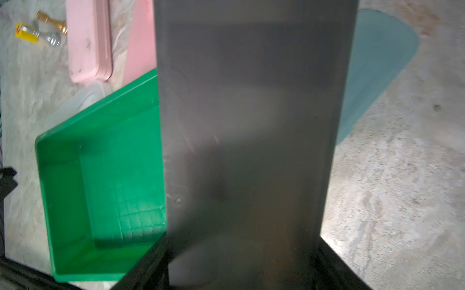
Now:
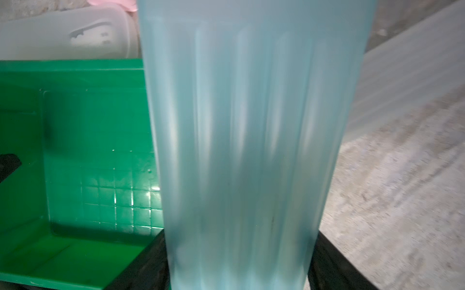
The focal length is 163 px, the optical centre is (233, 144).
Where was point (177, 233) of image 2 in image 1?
moved
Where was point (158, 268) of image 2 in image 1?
on the gripper
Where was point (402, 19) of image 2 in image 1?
out of view
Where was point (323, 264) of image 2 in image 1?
on the gripper
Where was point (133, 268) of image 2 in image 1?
on the gripper
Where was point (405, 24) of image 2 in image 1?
out of view
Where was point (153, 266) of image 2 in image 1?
on the gripper
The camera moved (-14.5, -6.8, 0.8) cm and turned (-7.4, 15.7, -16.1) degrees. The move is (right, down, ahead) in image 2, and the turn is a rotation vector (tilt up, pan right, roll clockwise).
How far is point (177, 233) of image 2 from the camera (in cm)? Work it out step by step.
Match in image 1: it moved, so can't triangulate
Depth ≈ 6.6 cm
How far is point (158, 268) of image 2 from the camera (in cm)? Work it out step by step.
Match in image 1: it moves with the camera, so can't triangulate
Depth ≈ 7.3 cm
